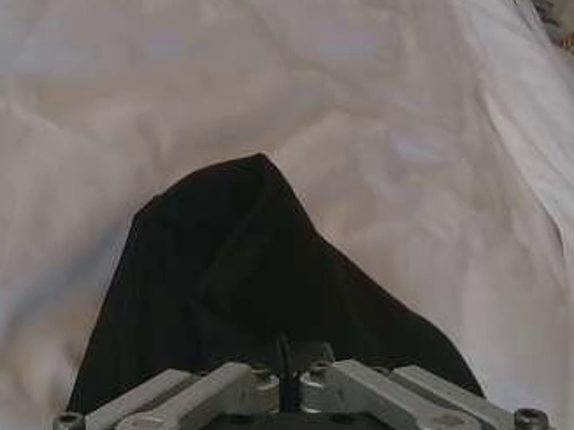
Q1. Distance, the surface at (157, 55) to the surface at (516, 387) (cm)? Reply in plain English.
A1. From the surface at (157, 55) to the surface at (516, 387) it is 34.8 cm.

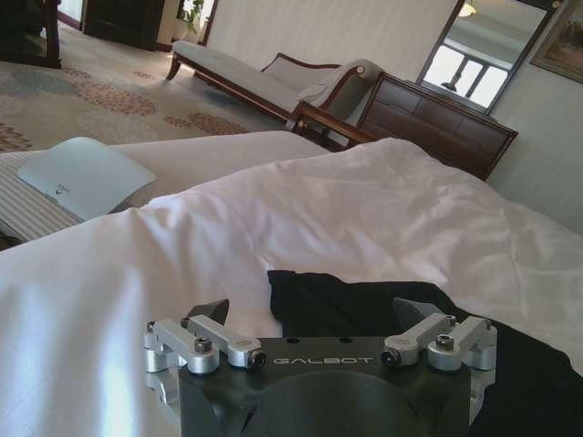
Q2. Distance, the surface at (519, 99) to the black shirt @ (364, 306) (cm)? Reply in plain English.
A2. From the surface at (519, 99) to the black shirt @ (364, 306) it is 335.9 cm.

